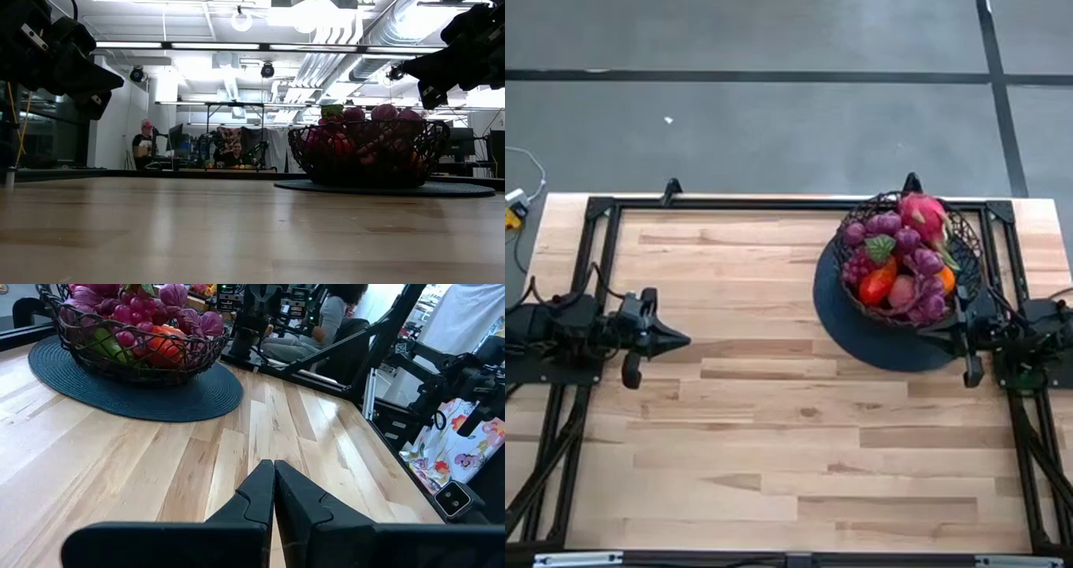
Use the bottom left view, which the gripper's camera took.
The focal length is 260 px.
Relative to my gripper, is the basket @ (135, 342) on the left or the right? left
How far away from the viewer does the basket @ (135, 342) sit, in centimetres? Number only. 36.9
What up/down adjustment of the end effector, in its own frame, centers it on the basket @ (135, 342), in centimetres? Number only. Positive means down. -4.6
